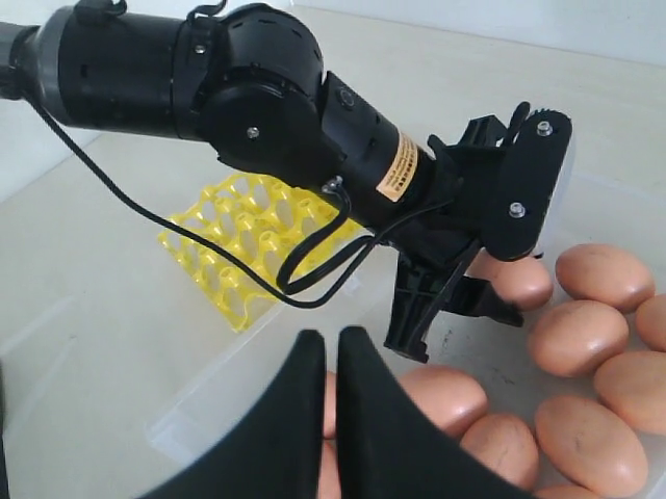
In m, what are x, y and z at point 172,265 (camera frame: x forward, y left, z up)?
(0.582, 0.180, -0.042)

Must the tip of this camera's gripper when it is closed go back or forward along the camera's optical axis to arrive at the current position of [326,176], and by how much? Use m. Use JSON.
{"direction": "forward", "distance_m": 0.136}

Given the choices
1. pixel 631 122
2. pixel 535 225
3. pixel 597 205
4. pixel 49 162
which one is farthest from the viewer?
pixel 49 162

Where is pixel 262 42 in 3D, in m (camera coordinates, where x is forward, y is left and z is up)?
(0.225, 0.030, 0.081)

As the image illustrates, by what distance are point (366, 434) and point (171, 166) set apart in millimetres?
724

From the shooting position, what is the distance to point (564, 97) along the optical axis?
531 mm

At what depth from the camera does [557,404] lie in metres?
0.293

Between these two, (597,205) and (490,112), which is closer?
(597,205)

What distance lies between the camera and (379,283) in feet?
1.451

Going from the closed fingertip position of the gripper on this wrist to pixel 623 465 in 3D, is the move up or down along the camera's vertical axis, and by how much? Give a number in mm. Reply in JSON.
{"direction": "down", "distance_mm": 86}

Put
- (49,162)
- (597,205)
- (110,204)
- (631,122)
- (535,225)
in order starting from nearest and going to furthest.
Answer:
(535,225) < (597,205) < (631,122) < (110,204) < (49,162)

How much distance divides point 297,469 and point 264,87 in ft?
0.582

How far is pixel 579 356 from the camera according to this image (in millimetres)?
309

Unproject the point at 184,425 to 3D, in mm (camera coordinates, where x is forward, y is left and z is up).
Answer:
(360, 102, -137)

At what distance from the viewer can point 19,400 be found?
1.714 ft

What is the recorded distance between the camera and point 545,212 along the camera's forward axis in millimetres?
237

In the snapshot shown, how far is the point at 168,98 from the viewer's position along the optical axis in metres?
0.232

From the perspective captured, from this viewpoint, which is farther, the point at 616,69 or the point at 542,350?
the point at 616,69

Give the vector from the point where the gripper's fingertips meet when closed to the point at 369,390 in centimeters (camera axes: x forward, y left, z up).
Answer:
(-3.1, -0.7, 0.4)

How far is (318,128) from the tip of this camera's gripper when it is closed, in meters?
0.138

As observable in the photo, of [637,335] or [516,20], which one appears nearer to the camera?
[637,335]

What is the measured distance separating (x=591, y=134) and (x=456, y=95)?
17.2 cm

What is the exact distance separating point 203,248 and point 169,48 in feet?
1.003

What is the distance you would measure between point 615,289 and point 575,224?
0.312 ft

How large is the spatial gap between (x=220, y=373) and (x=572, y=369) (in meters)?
0.233

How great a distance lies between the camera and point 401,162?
0.266 metres

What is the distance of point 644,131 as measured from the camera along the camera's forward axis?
458 millimetres
